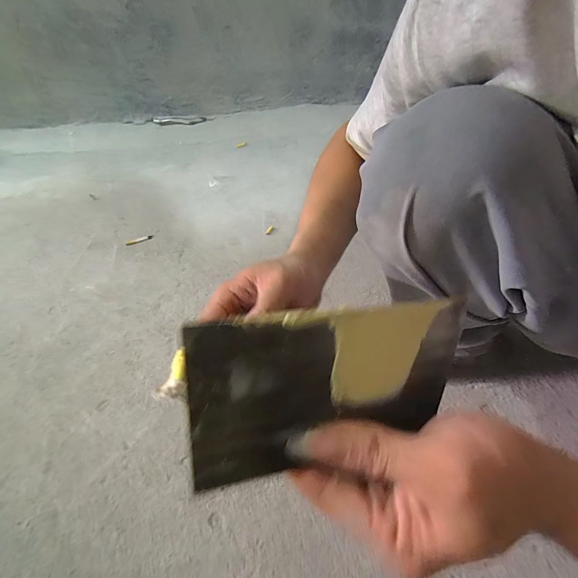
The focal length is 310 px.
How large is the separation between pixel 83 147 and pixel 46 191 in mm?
240

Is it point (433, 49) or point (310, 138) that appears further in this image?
point (310, 138)

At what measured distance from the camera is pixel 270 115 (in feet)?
3.868

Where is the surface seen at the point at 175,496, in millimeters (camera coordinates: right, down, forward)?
(-152, 277, 418)

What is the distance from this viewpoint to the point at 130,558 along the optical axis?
1.246ft

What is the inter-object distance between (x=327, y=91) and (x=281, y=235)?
77.1cm

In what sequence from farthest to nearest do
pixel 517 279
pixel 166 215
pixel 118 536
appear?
pixel 166 215, pixel 118 536, pixel 517 279

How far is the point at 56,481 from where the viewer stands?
0.438 meters

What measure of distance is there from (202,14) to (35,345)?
106.2 cm

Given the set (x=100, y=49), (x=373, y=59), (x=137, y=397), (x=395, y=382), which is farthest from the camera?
(x=373, y=59)

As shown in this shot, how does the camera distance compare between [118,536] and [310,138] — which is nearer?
[118,536]

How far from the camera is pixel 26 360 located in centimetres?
56.6

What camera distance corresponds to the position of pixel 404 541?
5.13 inches

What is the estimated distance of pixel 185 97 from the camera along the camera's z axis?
1140mm

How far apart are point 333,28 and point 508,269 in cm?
123.1

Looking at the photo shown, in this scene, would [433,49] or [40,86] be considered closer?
[433,49]

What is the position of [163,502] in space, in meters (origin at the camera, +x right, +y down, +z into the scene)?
(-0.167, 0.283, 0.415)

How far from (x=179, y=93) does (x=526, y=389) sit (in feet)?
4.311

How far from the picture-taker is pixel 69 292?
0.668 m

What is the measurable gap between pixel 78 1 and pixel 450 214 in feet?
4.100

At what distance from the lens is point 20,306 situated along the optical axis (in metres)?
0.643

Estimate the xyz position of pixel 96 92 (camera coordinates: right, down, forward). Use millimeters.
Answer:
(-666, -679, 1083)

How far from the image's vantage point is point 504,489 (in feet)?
0.420
